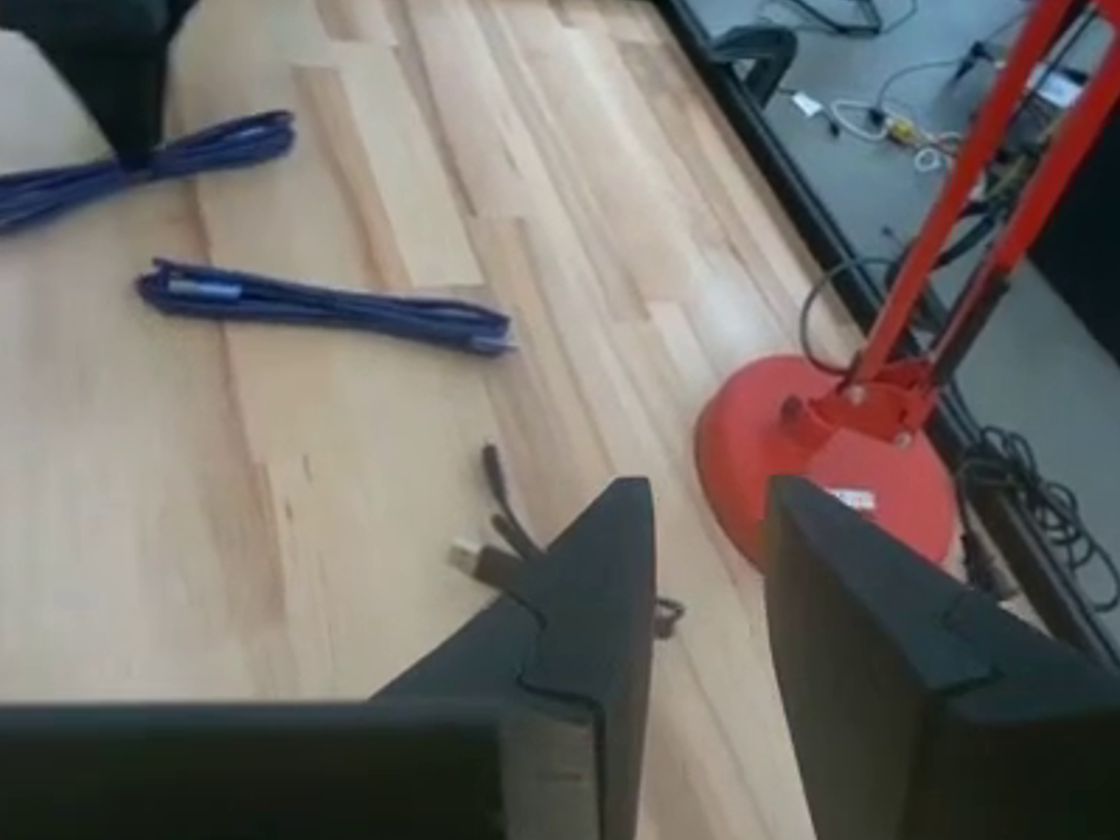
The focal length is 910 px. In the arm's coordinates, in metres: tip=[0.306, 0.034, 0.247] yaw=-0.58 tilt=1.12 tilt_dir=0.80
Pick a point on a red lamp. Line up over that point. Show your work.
Red lamp: at (865, 453)
Going straight down, the gripper lands: below the image
Offset right in the image ~ 0.220 m
Offset up in the image ~ 0.228 m
Image right, in the arm's axes = (cos(yaw), sin(yaw)) = (cos(-0.58), sin(-0.58)) = (0.836, -0.548)
Image up, in the arm's axes = (-sin(yaw), cos(yaw)) = (0.548, 0.836)
Move = offset right * image right + offset up * image up = 0.220 * (0.836, -0.548) + 0.228 * (0.548, 0.836) = (0.309, 0.070) m
Target = tip + move = (0.306, 0.034) + (0.309, 0.070) = (0.615, 0.104) m
Length of the move = sqrt(0.309**2 + 0.070**2) = 0.317 m
Lined up to begin with (within 0.02 m)? 0.317 >= 0.02, so no
